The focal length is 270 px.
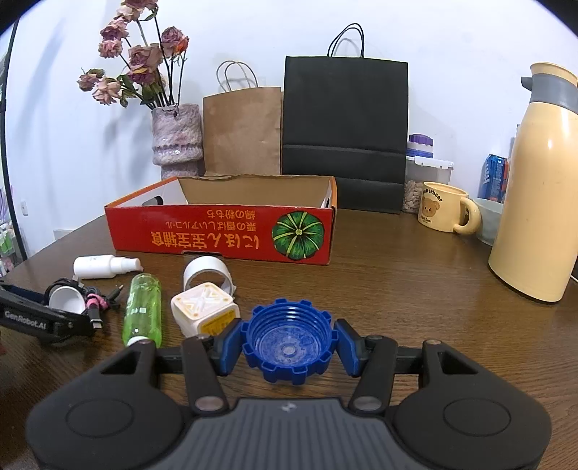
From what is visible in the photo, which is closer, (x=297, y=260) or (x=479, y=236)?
(x=297, y=260)

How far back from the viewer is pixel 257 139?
564 millimetres

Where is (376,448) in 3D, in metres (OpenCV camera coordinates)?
(0.017, 0.036, 0.041)

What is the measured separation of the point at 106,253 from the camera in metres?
0.35

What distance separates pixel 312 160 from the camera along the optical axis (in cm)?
51.9

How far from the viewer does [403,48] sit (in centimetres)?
44.9

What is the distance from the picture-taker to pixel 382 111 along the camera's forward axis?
0.45 meters

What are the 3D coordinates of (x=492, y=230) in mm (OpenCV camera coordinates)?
(356, -53, 372)

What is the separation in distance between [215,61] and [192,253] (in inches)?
22.00

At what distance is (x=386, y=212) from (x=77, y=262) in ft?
1.80

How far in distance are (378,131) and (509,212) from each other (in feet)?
0.98

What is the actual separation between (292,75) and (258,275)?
0.42 m

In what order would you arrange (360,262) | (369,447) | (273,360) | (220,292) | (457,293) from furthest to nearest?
(360,262) > (457,293) > (220,292) > (273,360) > (369,447)

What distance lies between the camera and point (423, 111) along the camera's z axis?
0.52 metres

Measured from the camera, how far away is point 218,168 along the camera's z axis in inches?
24.42

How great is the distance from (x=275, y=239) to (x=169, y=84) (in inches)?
19.01

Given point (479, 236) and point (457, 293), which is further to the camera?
point (479, 236)

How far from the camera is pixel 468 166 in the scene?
1.790 feet

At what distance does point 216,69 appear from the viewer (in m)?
0.56

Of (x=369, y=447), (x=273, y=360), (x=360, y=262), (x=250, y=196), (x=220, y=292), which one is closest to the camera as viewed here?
(x=369, y=447)

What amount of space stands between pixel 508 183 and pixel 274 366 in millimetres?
376

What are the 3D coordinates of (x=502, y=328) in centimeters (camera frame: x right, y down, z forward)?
(21.5, 6.9, 20.3)

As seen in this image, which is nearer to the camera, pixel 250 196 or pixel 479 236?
pixel 479 236
